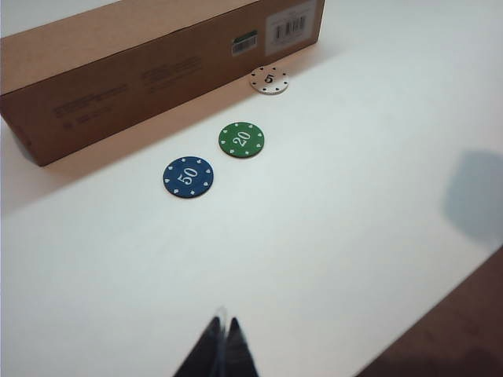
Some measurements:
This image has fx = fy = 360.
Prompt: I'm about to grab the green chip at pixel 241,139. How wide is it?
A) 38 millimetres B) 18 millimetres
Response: A

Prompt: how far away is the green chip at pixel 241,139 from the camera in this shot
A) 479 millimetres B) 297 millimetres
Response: B

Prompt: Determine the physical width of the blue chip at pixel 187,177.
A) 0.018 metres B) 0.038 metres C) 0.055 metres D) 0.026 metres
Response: B

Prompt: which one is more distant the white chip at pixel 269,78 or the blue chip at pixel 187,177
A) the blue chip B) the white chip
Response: B

